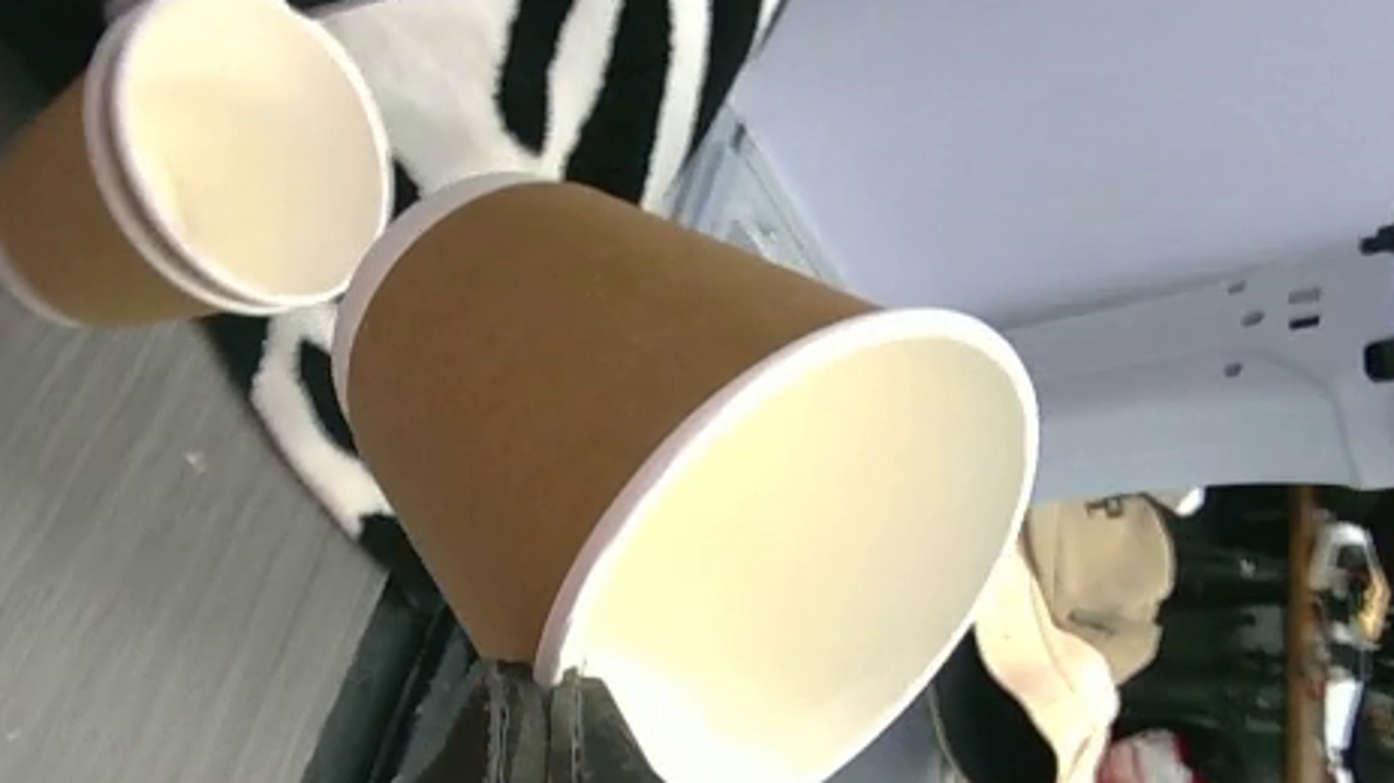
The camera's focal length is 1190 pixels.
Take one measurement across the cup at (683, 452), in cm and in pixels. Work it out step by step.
Actual size ≈ 11.2 cm
Edges: (387, 234), (949, 648)
Size in the image = sqrt((949 - 387)^2 + (648 - 234)^2) = 698 px
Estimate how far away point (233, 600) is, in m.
0.42
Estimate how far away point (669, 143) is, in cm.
44.7
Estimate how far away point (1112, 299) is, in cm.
76.2
